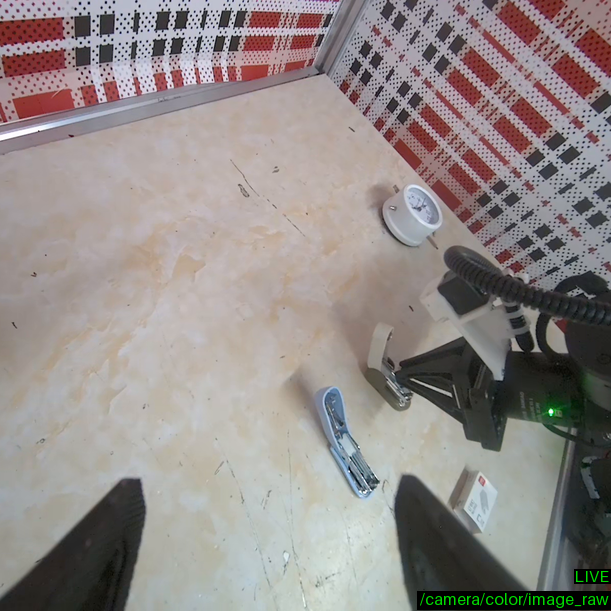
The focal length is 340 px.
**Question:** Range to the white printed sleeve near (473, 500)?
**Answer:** 38.0 centimetres

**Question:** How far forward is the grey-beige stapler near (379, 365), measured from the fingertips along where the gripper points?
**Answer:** 25.7 centimetres

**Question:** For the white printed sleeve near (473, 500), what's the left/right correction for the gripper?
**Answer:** right 22.9 centimetres

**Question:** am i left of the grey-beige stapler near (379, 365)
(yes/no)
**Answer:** yes

